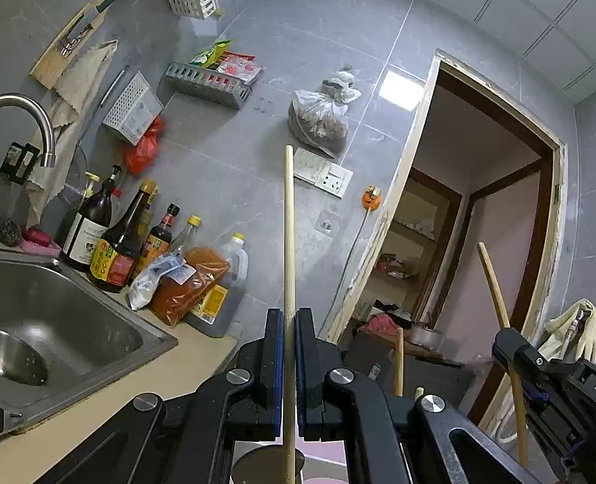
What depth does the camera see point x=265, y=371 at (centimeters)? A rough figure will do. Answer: Looks like 8 cm.
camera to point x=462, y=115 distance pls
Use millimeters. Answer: It's about 1577 mm away.
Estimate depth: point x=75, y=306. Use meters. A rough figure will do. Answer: Point x=75, y=306 sits about 0.46 m away.
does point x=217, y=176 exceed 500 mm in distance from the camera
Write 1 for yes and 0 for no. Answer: 1
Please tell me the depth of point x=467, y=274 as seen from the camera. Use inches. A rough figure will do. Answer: 67 in or so.
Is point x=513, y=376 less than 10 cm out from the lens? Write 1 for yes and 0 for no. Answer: 0
